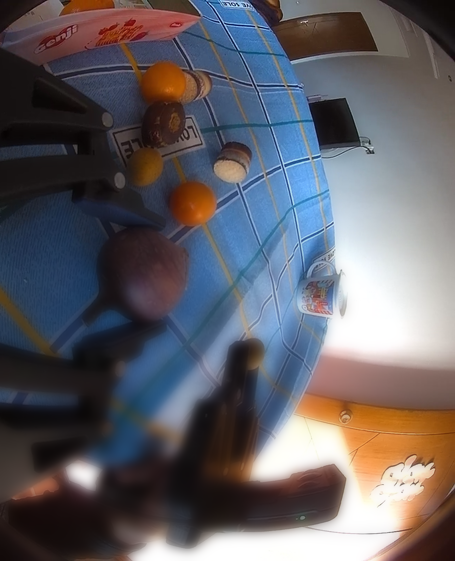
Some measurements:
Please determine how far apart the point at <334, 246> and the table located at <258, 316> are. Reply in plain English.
Estimated: 12.3 inches.

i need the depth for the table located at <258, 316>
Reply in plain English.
Around 10.8 inches.

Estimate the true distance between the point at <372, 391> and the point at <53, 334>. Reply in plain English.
They're about 44.8 inches apart.

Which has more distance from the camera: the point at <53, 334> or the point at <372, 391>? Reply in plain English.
Probably the point at <372, 391>.

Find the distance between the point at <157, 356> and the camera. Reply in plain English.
Somewhere near 6.1 inches.

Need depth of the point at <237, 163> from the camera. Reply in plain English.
I'd say 7.0 inches.

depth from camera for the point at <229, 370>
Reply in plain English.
Its depth is about 6.0 inches.

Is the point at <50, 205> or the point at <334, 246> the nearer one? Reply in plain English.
The point at <50, 205> is in front.

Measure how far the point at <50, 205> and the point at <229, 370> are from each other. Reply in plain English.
About 6.5 inches.

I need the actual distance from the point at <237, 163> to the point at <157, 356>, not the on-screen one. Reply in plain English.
They're about 7.0 inches apart.

